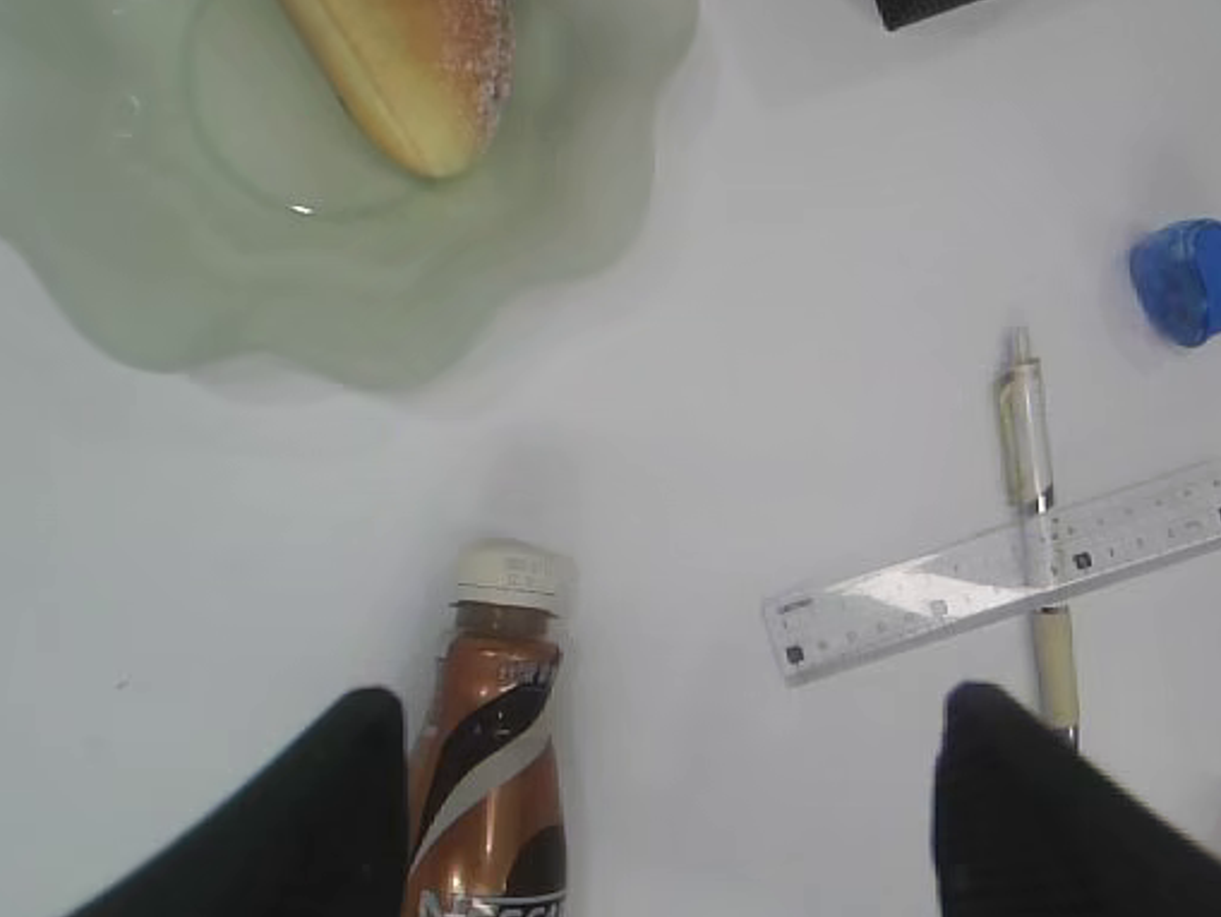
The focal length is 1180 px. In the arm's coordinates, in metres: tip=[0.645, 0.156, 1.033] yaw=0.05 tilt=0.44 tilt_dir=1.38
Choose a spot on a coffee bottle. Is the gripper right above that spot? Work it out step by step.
Coffee bottle: at (485, 886)
Spot straight below the gripper: (571, 607)
Error right in the image ~ -0.025 m
Error up in the image ~ -0.072 m
Image right, in the arm's axes = (cos(yaw), sin(yaw)) = (cos(0.05), sin(0.05)) = (0.999, 0.050)
Image up, in the arm's axes = (-sin(yaw), cos(yaw)) = (-0.050, 0.999)
Move = error right * image right + error up * image up = -0.025 * (0.999, 0.050) + (-0.072) * (-0.050, 0.999) = (-0.021, -0.073) m
Target = tip + move = (0.645, 0.156) + (-0.021, -0.073) = (0.624, 0.083) m
Length of the move = sqrt((-0.021)**2 + (-0.073)**2) = 0.076 m
Lined up (within 0.02 m)? 0.076 >= 0.02, so no
